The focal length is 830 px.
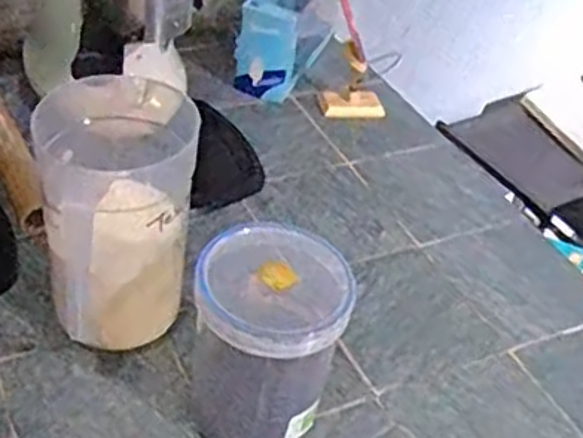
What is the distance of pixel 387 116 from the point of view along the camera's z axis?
112.1 centimetres

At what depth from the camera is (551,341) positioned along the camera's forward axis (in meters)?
0.842

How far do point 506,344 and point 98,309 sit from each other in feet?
1.312

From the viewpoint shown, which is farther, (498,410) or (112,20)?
(112,20)

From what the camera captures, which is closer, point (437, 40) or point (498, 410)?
point (498, 410)

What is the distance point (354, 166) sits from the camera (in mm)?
1039

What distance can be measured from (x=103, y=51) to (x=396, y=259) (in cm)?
38.5

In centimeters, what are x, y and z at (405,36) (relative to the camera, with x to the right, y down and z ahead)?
(20.4, -32.9, 149.8)

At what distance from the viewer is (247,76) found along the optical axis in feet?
3.654

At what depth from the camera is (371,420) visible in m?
0.741

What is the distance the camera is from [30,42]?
1.056 meters

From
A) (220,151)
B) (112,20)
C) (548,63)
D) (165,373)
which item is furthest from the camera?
(548,63)

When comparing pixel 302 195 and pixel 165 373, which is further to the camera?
pixel 302 195

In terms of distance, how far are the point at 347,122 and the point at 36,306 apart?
493 millimetres

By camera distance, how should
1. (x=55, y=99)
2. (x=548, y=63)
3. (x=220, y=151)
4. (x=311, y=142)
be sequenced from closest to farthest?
(x=55, y=99)
(x=220, y=151)
(x=311, y=142)
(x=548, y=63)

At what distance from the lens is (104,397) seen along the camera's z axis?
717 mm

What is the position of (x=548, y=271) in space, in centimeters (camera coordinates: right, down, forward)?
(27.0, 5.4, 91.9)

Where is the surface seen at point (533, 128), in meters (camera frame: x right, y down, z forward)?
(0.462, -0.176, 1.641)

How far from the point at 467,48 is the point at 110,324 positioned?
3.592ft

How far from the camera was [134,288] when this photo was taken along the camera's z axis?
0.681 metres

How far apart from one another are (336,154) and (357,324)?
295 mm

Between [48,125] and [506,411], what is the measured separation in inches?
18.62

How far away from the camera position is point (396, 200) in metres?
1.001
